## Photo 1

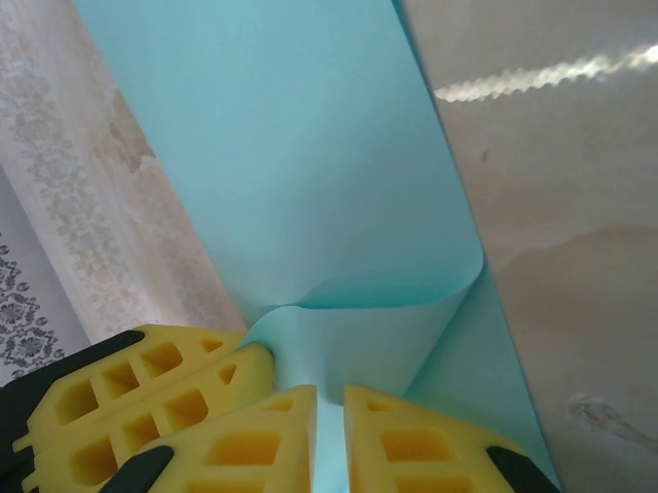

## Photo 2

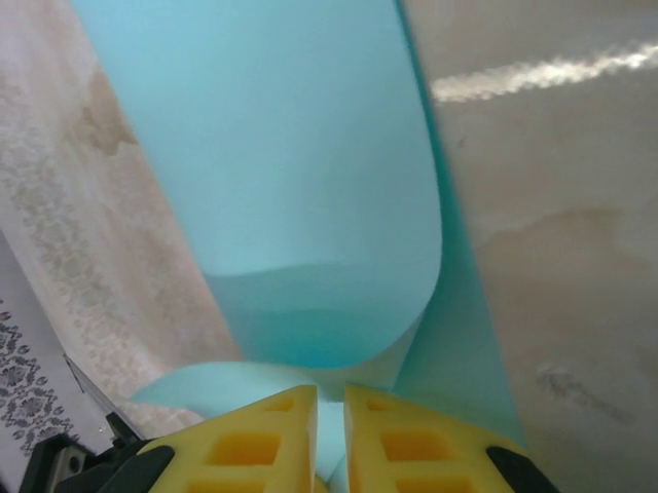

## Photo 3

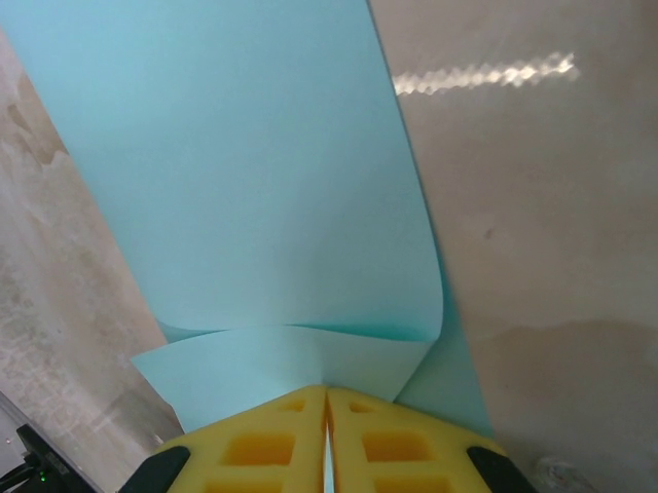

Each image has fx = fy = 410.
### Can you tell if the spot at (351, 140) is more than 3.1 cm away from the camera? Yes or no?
Yes.

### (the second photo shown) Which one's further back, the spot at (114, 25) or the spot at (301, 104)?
The spot at (114, 25).

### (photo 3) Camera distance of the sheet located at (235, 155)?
7.7 cm.

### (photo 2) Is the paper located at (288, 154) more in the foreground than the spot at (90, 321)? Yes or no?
Yes.

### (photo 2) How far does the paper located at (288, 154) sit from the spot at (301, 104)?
1.1 cm.

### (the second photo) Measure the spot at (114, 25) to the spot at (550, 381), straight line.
13.5 cm.

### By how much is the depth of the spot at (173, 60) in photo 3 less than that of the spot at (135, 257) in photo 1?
13.6 cm.

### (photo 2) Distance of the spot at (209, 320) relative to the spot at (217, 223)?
5.8 cm.

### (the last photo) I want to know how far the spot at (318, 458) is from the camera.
6.1 cm.

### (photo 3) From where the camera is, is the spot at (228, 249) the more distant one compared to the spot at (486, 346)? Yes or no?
Yes.

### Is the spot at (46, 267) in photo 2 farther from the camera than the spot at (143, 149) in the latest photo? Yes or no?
Yes.

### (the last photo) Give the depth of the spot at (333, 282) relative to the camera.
7.5 cm.

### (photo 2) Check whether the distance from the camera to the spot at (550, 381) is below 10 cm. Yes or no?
Yes.

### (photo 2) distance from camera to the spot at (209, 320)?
15.6 cm.

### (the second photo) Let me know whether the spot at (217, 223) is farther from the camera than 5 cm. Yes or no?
Yes.

